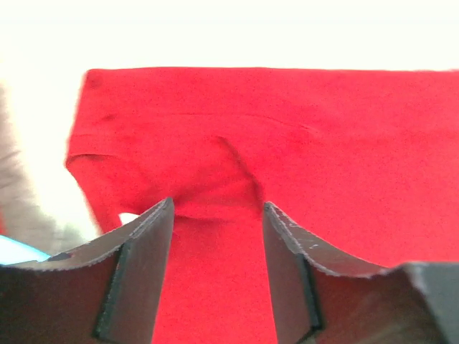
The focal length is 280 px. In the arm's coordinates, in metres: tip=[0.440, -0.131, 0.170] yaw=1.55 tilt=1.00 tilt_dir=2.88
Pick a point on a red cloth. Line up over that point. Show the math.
Red cloth: pixel (353, 150)
Spot straight below the gripper: (171, 199)
Error right in the image ≈ 0.239 m
Error up in the image ≈ 0.067 m
Image right, in the arm's axes = (cos(yaw), sin(yaw)) = (cos(1.55), sin(1.55)) = (0.021, 1.000)
Image up, in the arm's axes = (-sin(yaw), cos(yaw)) = (-1.000, 0.021)
Move = error right × image right + error up × image up = 0.239 × (0.021, 1.000) + 0.067 × (-1.000, 0.021) = (-0.062, 0.240) m
Target = tip + move = (0.440, -0.131) + (-0.062, 0.240) = (0.378, 0.109) m
Length of the move = √((-0.062)² + 0.240²) = 0.248 m
Lined up already (within 0.02 m)? 0.248 ≥ 0.02, so no
